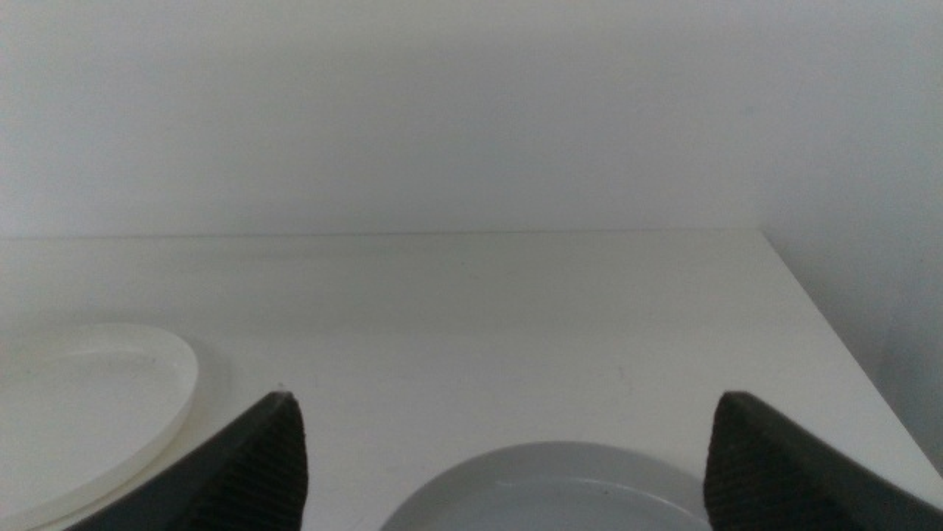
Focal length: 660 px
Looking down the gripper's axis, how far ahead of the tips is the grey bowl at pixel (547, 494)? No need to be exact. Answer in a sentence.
The remaining forward travel before the fingers are even with the grey bowl at pixel (547, 494) is 18cm.

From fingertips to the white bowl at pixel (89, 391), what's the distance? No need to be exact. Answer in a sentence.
The separation between the fingertips and the white bowl at pixel (89, 391) measures 41cm.

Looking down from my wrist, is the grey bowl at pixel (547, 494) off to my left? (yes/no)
No

